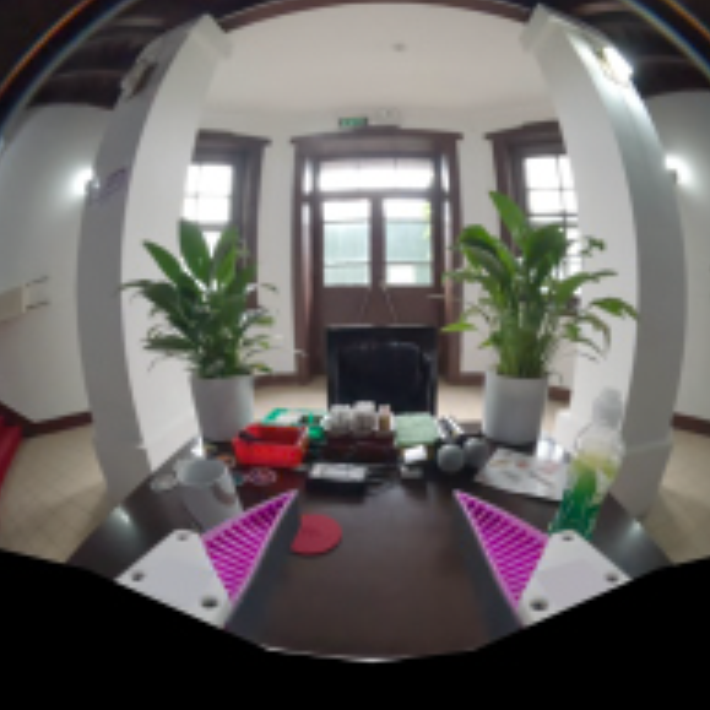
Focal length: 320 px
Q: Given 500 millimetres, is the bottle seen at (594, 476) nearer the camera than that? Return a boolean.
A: true
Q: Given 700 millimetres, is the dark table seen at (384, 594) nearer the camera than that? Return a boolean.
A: true
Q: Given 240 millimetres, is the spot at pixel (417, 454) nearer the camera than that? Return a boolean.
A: false
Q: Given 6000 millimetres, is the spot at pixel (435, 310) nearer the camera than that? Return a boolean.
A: true
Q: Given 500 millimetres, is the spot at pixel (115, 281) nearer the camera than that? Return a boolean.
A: false
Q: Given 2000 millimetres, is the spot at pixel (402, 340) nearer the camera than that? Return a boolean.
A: true
